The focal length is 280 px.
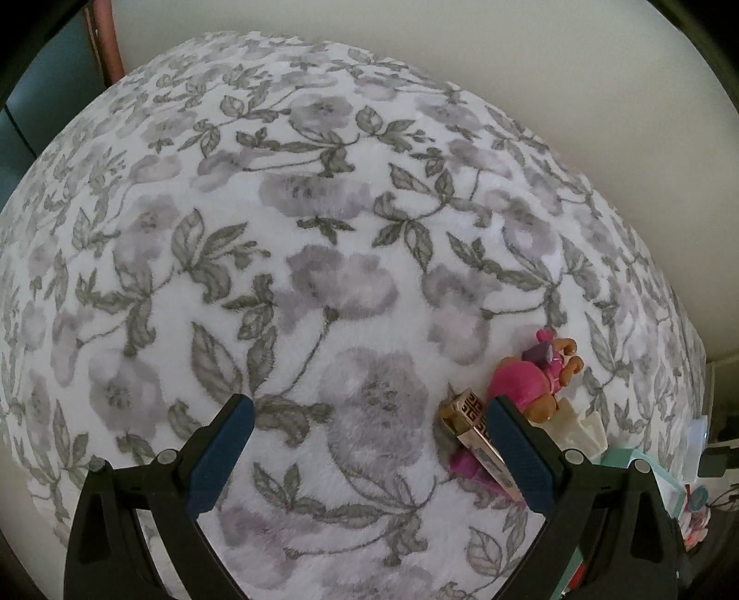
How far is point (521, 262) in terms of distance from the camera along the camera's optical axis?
196 mm

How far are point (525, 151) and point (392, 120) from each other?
0.157 meters

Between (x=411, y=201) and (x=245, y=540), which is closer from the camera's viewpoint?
(x=245, y=540)

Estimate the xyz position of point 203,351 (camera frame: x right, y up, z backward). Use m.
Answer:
(-0.096, -0.020, -0.145)

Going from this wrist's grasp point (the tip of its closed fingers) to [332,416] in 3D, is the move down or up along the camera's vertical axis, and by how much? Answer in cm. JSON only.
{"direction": "down", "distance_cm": 1.9}

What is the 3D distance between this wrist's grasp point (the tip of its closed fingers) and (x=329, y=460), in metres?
0.050

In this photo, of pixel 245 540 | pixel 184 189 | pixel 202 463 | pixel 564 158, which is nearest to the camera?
pixel 202 463

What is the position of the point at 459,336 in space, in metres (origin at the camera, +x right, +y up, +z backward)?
(0.057, -0.012, -0.172)

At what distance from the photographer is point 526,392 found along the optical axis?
0.436ft

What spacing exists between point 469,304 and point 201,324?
0.169m

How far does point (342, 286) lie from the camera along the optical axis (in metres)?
0.169

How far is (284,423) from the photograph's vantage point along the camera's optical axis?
5.62 inches

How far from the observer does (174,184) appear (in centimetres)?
17.2

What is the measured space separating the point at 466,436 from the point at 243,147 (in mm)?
268

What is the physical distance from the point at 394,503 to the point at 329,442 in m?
0.054

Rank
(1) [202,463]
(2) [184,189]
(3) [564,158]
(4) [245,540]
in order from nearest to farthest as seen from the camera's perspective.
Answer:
(1) [202,463] → (4) [245,540] → (2) [184,189] → (3) [564,158]

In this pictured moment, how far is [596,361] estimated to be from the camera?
0.185 meters

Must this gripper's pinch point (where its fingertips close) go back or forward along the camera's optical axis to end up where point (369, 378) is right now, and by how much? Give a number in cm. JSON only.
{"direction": "forward", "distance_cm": 2.7}

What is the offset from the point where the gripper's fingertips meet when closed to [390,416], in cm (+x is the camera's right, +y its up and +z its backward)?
(1.2, -2.1, -2.2)

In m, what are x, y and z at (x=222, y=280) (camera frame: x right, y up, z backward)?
(-0.090, 0.023, -0.158)

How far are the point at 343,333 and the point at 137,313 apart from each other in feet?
0.461

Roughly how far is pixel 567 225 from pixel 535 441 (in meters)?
0.245

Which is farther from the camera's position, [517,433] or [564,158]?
[564,158]

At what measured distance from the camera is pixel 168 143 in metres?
0.186

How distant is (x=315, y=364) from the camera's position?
15.5cm

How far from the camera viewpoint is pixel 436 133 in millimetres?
227

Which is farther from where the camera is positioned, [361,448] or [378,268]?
[378,268]
